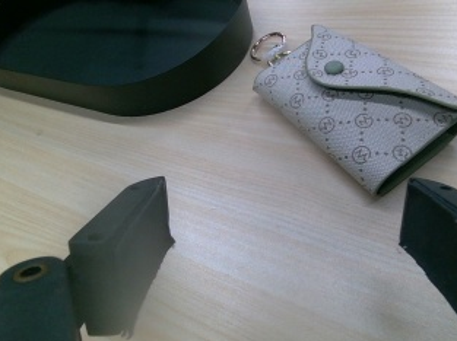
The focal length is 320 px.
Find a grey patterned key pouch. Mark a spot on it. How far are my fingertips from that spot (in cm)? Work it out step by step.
Where the fingertips would meet: pixel (281, 193), depth ~ 11.2 cm
Grey patterned key pouch: pixel (378, 115), depth ~ 15.5 cm
Forward = object depth - fingertip depth = 15.5 - 11.2 = 4.3 cm
Right of the fingertips ~ 5.1 cm
Down from the fingertips ~ -3.5 cm
Total distance = sqrt(forward**2 + right**2 + down**2) = sqrt(4.3**2 + 5.1**2 + (-3.5)**2) = 7.5 cm
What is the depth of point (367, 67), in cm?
16.9
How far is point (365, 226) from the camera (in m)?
0.149
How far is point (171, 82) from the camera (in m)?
0.205
